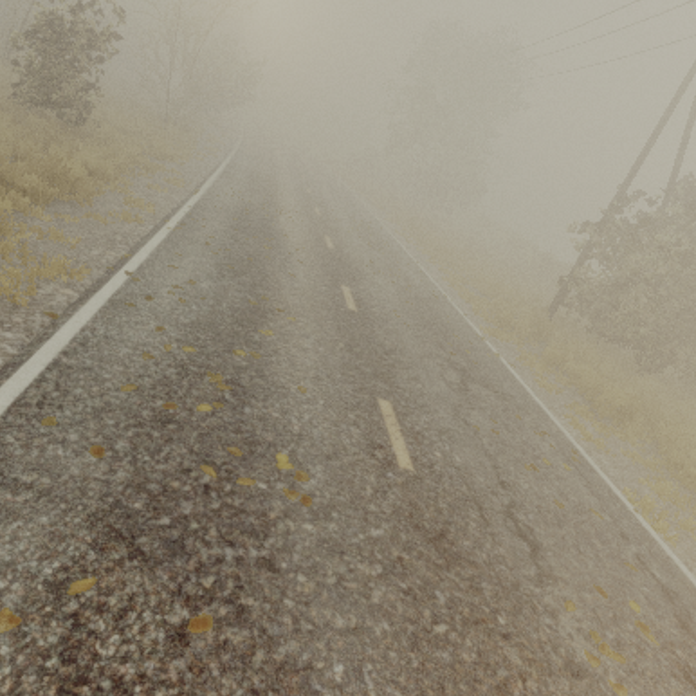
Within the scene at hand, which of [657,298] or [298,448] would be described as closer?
[298,448]

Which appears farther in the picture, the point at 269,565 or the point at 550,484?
the point at 550,484

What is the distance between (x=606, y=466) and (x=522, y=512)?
3.83 meters

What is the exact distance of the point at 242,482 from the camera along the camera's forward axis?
4.83 metres

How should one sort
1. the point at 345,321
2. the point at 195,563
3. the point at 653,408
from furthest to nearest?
the point at 653,408, the point at 345,321, the point at 195,563

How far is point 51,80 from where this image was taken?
1452cm

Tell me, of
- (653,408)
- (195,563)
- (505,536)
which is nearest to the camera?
(195,563)

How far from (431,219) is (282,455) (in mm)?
33986

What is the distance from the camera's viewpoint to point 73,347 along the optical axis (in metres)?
5.92

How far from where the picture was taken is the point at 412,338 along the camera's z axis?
10.5 m

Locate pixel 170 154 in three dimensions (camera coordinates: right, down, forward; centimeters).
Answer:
(-585, -649, 1912)

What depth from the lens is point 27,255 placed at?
25.3ft

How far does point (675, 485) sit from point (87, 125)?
17765mm

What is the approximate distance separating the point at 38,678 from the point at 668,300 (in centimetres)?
1659

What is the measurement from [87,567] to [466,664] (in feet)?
8.13

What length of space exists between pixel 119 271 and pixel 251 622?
5.95 m

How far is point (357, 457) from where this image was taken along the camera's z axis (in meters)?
5.88

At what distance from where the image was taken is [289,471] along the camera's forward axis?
522 cm

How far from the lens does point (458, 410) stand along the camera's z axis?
26.8ft

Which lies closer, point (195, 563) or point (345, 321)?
point (195, 563)

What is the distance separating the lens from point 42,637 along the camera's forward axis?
3172 millimetres

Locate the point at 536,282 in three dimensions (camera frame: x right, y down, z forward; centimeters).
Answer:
(942, -333, 2795)
